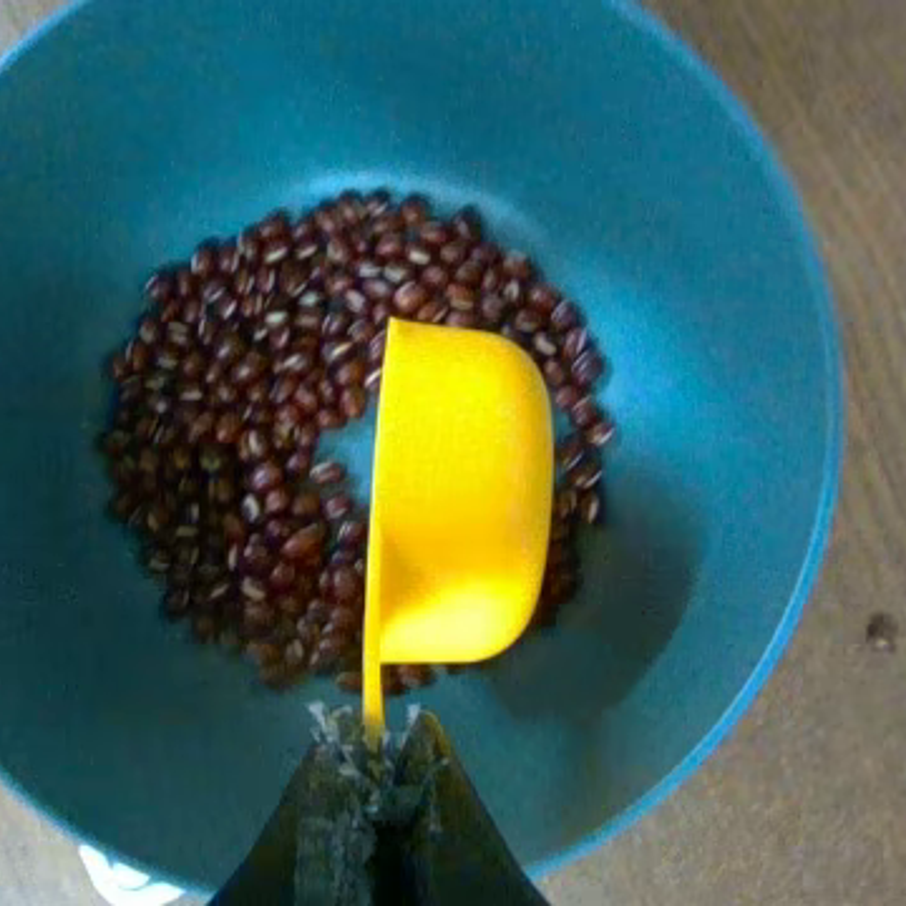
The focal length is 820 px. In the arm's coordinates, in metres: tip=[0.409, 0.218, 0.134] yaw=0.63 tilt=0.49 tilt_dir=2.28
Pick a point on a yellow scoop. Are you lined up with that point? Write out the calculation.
Yellow scoop: at (431, 486)
Spot straight below the gripper: (416, 601)
Gap right in the image ≈ 0.005 m
Gap up in the image ≈ 0.031 m
Image right, in the arm's axes = (cos(yaw), sin(yaw)) = (cos(0.63), sin(0.63)) = (0.808, 0.589)
Image up, in the arm's axes = (-sin(yaw), cos(yaw)) = (-0.589, 0.808)
Move = gap right × image right + gap up × image up = 0.005 × (0.808, 0.589) + 0.031 × (-0.589, 0.808) = (-0.014, 0.028) m
Target = tip + move = (0.409, 0.218) + (-0.014, 0.028) = (0.395, 0.246) m
Distance to move = √((-0.014)² + 0.028²) = 0.031 m
Lined up (within 0.02 m)? 0.031 ≥ 0.02, so no
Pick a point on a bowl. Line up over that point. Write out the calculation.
Bowl: at (174, 117)
Spot straight below the gripper: (416, 601)
Gap right in the image ≈ -0.050 m
Gap up in the image ≈ 0.111 m
Image right, in the arm's axes = (cos(yaw), sin(yaw)) = (cos(0.63), sin(0.63)) = (0.808, 0.589)
Image up, in the arm's axes = (-sin(yaw), cos(yaw)) = (-0.589, 0.808)
Move = gap right × image right + gap up × image up = -0.050 × (0.808, 0.589) + 0.111 × (-0.589, 0.808) = (-0.106, 0.060) m
Target = tip + move = (0.409, 0.218) + (-0.106, 0.060) = (0.303, 0.278) m
Distance to move = √((-0.106)² + 0.060²) = 0.122 m
Lined up already (within 0.02 m)? 0.122 ≥ 0.02, so no
